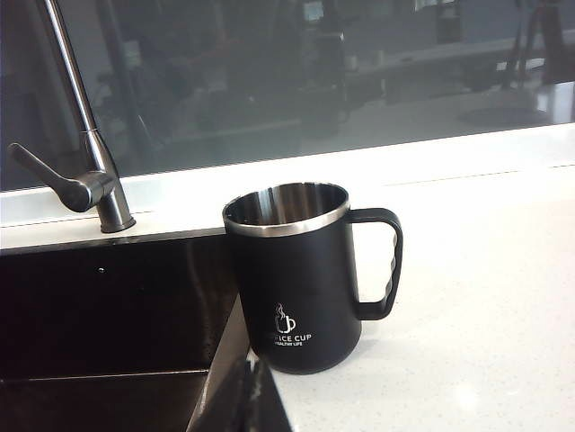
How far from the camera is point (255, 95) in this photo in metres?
0.59

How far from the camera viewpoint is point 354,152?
0.59 metres

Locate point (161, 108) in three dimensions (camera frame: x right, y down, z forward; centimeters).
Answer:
(-19.4, -15.7, 60.6)

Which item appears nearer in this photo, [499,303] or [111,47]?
[499,303]

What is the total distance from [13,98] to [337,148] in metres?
0.49

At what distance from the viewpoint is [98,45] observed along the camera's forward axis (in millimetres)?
578

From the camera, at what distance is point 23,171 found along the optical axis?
0.66 meters

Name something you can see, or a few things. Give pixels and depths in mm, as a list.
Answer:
- pale countertop [468, 298]: 326 mm
- mug [301, 280]: 243 mm
- sink [98, 307]: 549 mm
- faucet [101, 158]: 562 mm

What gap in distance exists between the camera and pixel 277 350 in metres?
0.27

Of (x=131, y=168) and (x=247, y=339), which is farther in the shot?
(x=131, y=168)

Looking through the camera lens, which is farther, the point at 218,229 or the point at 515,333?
the point at 218,229

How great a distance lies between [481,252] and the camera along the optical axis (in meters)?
0.39

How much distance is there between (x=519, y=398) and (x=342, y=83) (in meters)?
0.45

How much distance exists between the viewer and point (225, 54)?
57.0cm

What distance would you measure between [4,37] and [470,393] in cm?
71.1

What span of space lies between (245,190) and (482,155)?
343mm

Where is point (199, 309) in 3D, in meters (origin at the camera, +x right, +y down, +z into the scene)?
(-0.121, 0.123, 0.534)

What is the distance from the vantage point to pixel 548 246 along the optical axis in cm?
38.6
